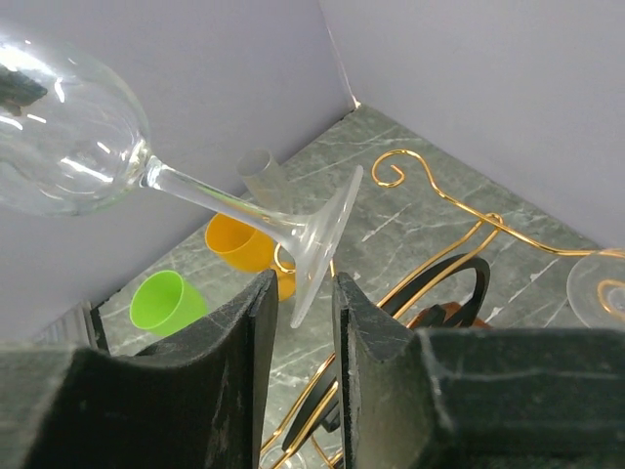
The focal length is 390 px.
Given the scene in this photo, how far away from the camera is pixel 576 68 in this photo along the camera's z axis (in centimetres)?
37.9

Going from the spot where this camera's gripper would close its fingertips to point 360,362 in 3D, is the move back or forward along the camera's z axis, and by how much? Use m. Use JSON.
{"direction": "back", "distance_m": 0.077}

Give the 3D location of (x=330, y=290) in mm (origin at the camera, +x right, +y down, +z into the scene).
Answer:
(17, 94, 615)

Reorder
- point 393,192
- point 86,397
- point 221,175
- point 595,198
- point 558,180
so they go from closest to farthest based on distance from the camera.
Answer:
point 86,397, point 595,198, point 558,180, point 393,192, point 221,175

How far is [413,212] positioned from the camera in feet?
2.111

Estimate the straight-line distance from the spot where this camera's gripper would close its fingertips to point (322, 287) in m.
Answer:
0.479

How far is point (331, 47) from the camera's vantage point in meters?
0.766

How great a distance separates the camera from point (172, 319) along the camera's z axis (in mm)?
486

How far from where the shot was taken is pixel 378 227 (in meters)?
0.651

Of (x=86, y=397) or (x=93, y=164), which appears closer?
(x=86, y=397)

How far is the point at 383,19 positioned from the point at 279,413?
1.976 feet

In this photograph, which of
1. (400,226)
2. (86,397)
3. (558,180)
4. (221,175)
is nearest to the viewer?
(86,397)

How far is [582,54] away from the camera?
1.193 feet

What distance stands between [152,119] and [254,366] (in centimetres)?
67.0

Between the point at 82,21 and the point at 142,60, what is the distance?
88 millimetres

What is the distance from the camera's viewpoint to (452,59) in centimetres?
52.0

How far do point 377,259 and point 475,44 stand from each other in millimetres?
329

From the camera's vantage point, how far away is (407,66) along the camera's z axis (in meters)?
0.617

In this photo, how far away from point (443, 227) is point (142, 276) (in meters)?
0.596

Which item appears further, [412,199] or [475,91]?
[412,199]

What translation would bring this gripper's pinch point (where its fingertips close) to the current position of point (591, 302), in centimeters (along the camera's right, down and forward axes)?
(18.1, 3.0, 10.0)

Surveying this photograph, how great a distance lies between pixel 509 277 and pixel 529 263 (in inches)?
1.42

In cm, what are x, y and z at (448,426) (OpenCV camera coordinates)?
(1.1, 1.7, 3.4)

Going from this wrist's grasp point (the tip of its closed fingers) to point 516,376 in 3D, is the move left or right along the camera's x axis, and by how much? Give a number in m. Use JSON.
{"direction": "right", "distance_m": 0.020}

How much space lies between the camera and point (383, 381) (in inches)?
2.02

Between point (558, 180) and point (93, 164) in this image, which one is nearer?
point (93, 164)

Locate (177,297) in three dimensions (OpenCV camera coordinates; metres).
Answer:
(-0.209, 0.096, 0.561)
